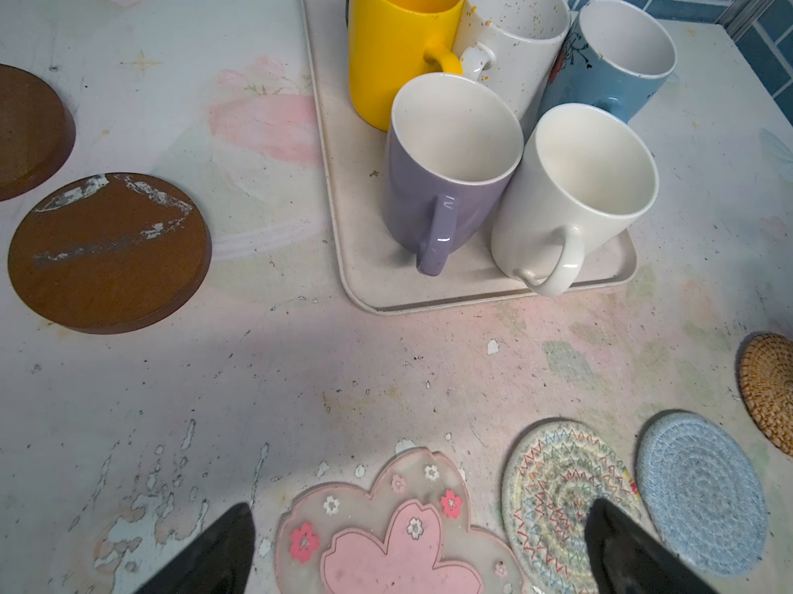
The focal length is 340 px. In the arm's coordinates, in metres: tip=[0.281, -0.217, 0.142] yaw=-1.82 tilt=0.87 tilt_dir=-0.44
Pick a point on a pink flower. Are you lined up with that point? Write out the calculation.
Pink flower: pixel (305, 542)
Where the gripper would land, going straight down: (366, 487)
Gap right in the image ~ -0.035 m
Gap up in the image ~ -0.026 m
Image right, in the arm's axes = (cos(yaw), sin(yaw)) = (cos(-1.82), sin(-1.82)) = (-0.247, -0.969)
Image up, in the arm's axes = (-sin(yaw), cos(yaw)) = (0.969, -0.247)
Move = gap right * image right + gap up * image up = -0.035 * (-0.247, -0.969) + (-0.026) * (0.969, -0.247) = (-0.017, 0.040) m
New position = tip + move = (0.281, -0.217) + (-0.017, 0.040) = (0.264, -0.177) m
Length of the move = sqrt((-0.017)**2 + 0.040**2) = 0.043 m
Lined up (within 0.02 m)? 0.043 >= 0.02, so no
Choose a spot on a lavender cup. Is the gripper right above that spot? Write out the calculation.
Lavender cup: pixel (453, 131)
Where the gripper would land, going straight down: (366, 487)
Gap right in the image ~ 0.044 m
Gap up in the image ~ 0.227 m
Image right, in the arm's axes = (cos(yaw), sin(yaw)) = (cos(-1.82), sin(-1.82)) = (-0.247, -0.969)
Image up, in the arm's axes = (-sin(yaw), cos(yaw)) = (0.969, -0.247)
Move = gap right * image right + gap up * image up = 0.044 * (-0.247, -0.969) + 0.227 * (0.969, -0.247) = (0.209, -0.099) m
New position = tip + move = (0.281, -0.217) + (0.209, -0.099) = (0.490, -0.316) m
Length of the move = sqrt(0.209**2 + (-0.099)**2) = 0.231 m
Lined up (within 0.02 m)? 0.231 >= 0.02, so no
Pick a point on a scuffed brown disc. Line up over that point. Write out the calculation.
Scuffed brown disc: pixel (110, 244)
Where the gripper would land, going straight down: (366, 487)
Gap right in the image ~ -0.176 m
Gap up in the image ~ 0.140 m
Image right, in the arm's axes = (cos(yaw), sin(yaw)) = (cos(-1.82), sin(-1.82)) = (-0.247, -0.969)
Image up, in the arm's axes = (-sin(yaw), cos(yaw)) = (0.969, -0.247)
Move = gap right * image right + gap up * image up = -0.176 * (-0.247, -0.969) + 0.140 * (0.969, -0.247) = (0.179, 0.136) m
New position = tip + move = (0.281, -0.217) + (0.179, 0.136) = (0.460, -0.081) m
Length of the move = sqrt(0.179**2 + 0.136**2) = 0.225 m
Lined up before moving (within 0.02 m)? 0.225 >= 0.02, so no
